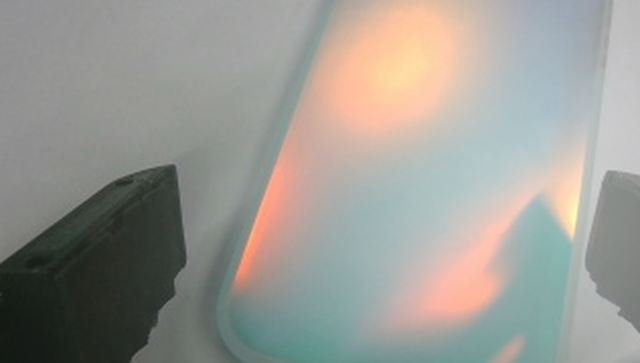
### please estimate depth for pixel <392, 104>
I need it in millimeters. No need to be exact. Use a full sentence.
From the viewpoint of this photo, pixel <392, 104> is 117 mm away.

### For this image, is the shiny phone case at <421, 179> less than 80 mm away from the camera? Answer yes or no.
no

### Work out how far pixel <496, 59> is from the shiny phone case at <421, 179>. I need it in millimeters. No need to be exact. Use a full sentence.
As the crow flies, pixel <496, 59> to the shiny phone case at <421, 179> is 42 mm.

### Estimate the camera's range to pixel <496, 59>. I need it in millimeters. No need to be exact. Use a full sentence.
Pixel <496, 59> appears at a camera distance of 120 mm.

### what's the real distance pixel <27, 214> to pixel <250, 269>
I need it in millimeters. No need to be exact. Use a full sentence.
Taking depth into account, pixel <27, 214> and pixel <250, 269> are 58 mm apart.

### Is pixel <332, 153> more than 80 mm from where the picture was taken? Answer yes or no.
yes

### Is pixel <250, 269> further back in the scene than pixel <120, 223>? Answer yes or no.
yes

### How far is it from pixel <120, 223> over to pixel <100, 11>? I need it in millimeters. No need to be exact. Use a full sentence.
The actual distance between pixel <120, 223> and pixel <100, 11> is close to 86 mm.

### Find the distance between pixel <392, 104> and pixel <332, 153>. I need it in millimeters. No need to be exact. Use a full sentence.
The straight-line distance between pixel <392, 104> and pixel <332, 153> is 21 mm.

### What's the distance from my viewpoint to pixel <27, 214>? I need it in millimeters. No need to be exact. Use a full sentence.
Measured from the camera, pixel <27, 214> is 113 mm away.

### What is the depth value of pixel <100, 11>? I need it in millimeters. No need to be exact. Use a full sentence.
From where the picture was taken, pixel <100, 11> is about 129 mm away.

